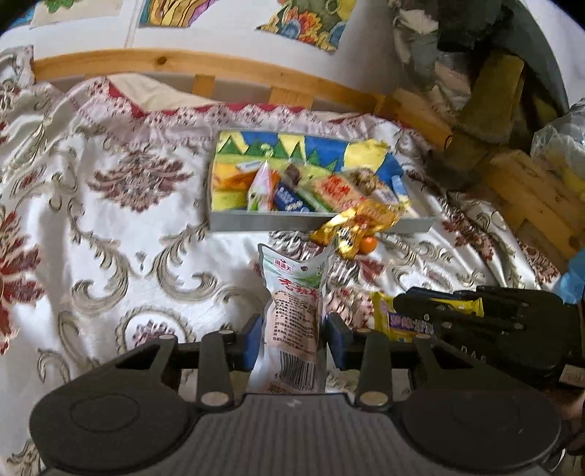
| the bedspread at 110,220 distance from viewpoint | 0.273 meters |
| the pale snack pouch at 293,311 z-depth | 0.158 meters |
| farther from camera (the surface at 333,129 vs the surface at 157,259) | the surface at 333,129 |
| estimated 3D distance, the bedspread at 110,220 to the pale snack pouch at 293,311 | 0.263 meters |
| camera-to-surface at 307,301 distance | 0.165 meters |
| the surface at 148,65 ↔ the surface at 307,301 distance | 0.579 meters |
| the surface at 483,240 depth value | 0.395 meters |
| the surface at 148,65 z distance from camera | 0.403 meters |
